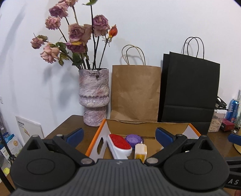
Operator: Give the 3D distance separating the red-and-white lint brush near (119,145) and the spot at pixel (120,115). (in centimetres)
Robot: 21.3 cm.
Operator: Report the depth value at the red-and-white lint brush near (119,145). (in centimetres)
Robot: 27.3 cm.
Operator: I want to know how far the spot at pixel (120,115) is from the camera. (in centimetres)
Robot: 47.9 cm.
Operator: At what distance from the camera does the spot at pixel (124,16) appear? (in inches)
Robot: 16.2 in.
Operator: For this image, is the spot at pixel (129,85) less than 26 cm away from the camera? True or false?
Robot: False.
